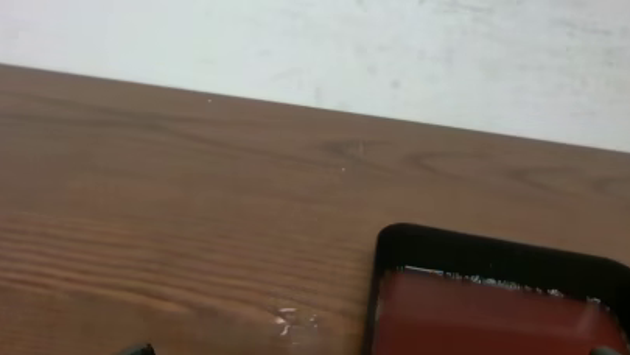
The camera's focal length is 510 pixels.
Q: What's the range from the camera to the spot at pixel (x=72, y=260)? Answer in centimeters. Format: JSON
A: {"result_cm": 36.3}
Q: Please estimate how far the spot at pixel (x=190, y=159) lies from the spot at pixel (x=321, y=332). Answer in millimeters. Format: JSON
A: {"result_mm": 241}
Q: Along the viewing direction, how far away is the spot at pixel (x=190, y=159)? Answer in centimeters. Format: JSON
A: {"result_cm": 49.4}
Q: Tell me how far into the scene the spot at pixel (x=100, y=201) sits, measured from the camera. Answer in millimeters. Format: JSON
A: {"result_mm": 426}
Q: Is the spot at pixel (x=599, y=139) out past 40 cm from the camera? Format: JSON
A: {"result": true}
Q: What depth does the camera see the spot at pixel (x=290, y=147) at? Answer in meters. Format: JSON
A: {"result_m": 0.532}
